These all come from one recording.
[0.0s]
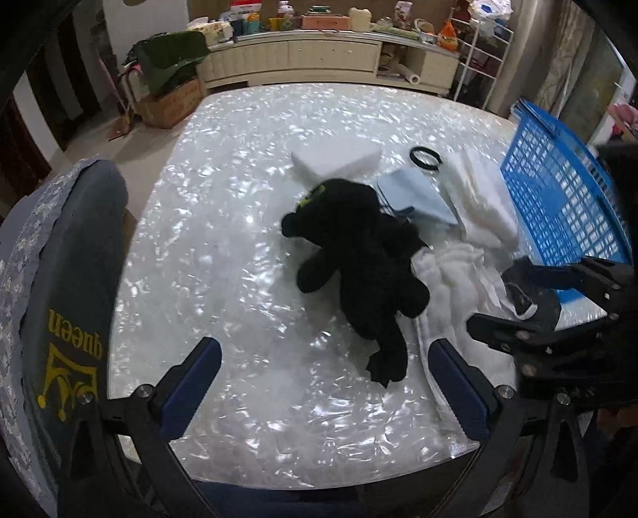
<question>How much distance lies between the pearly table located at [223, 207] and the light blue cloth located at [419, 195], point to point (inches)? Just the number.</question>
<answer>8.2</answer>
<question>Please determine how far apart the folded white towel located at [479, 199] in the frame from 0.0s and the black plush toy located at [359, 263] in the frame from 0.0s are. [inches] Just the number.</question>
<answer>6.1</answer>
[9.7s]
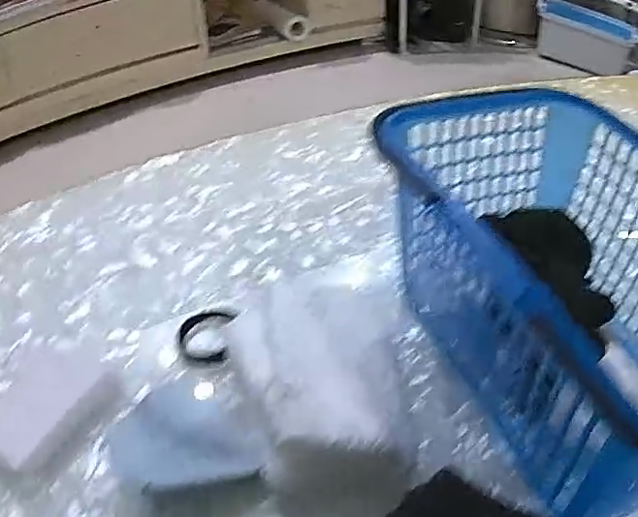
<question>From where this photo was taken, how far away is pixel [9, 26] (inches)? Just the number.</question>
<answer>52.2</answer>
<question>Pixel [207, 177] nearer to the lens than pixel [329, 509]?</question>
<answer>No</answer>
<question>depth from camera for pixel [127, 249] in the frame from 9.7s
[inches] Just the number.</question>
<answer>18.8</answer>
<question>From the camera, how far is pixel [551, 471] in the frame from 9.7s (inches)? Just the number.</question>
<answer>11.0</answer>
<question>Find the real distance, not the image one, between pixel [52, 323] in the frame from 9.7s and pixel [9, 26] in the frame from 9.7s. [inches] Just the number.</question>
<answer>50.4</answer>
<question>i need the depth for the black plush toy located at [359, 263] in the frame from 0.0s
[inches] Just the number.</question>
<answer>6.4</answer>
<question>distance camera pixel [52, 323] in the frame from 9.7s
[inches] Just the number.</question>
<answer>16.5</answer>
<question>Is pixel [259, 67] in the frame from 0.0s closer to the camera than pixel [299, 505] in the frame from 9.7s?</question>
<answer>No</answer>
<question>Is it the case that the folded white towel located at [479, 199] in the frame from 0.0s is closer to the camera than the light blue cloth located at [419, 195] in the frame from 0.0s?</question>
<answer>Yes</answer>
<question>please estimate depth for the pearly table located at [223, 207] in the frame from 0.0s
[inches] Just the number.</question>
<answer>9.2</answer>
